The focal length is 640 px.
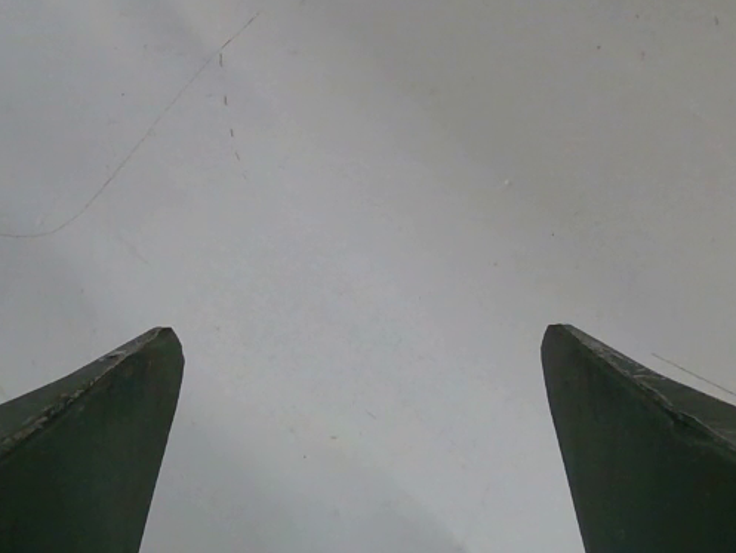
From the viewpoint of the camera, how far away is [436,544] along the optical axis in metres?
0.284

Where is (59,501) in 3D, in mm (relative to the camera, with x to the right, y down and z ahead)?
(-45, 33, 93)

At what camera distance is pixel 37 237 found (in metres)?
0.300

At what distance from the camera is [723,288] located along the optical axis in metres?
0.278

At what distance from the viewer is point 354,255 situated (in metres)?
0.289

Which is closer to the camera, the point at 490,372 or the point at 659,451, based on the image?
the point at 659,451

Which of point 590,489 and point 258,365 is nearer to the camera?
point 590,489

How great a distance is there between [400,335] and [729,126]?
173 mm

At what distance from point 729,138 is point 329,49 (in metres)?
0.184

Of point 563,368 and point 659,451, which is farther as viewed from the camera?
point 563,368

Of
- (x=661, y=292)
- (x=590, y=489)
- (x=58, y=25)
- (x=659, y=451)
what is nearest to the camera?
(x=659, y=451)

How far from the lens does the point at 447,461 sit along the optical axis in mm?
284

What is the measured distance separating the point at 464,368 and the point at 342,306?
0.199 ft

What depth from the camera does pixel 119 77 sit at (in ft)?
0.981

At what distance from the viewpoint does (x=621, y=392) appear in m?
0.104

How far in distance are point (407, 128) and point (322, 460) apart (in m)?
0.155

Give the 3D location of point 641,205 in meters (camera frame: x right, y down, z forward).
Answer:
(0.121, -0.032, 0.281)

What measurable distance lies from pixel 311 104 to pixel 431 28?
6.5cm

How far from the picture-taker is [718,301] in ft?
0.912

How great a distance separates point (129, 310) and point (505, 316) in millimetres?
172

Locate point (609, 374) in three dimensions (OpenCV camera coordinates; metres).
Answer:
(0.041, 0.017, 0.110)

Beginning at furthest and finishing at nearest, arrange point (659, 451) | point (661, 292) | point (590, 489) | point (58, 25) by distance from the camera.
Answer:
1. point (58, 25)
2. point (661, 292)
3. point (590, 489)
4. point (659, 451)

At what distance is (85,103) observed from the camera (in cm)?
30.0
